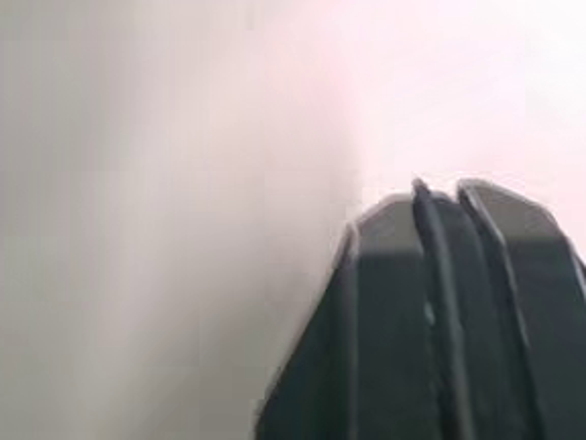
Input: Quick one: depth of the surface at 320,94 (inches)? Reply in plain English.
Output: Roughly 5.4 inches.
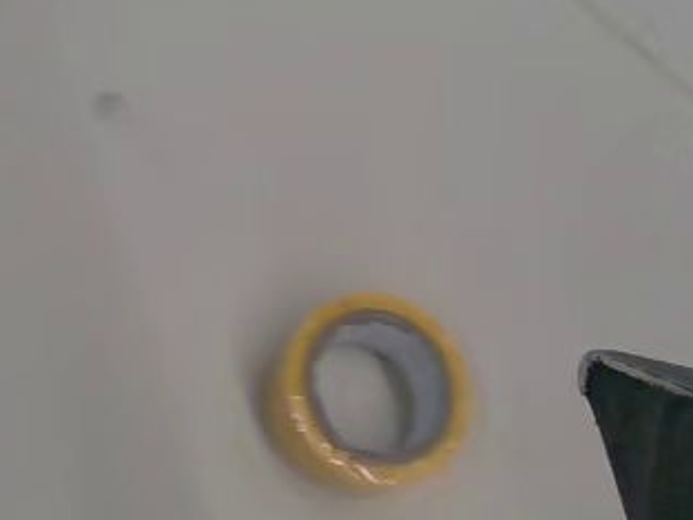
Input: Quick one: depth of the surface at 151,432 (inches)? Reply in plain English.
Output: Roughly 7.6 inches.
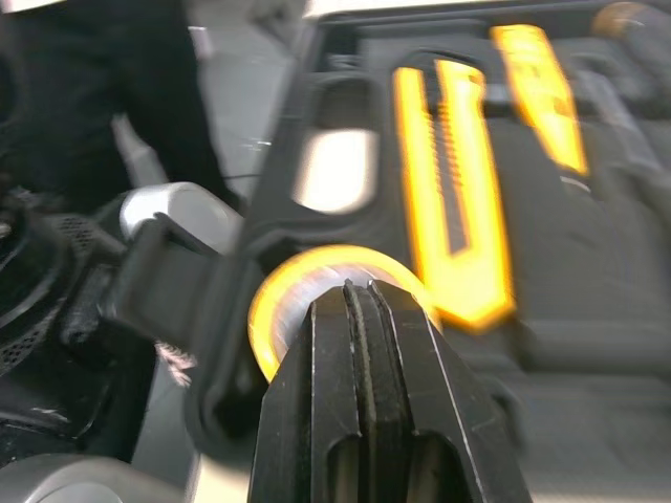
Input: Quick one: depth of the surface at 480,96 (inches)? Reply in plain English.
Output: Roughly 7.2 inches.
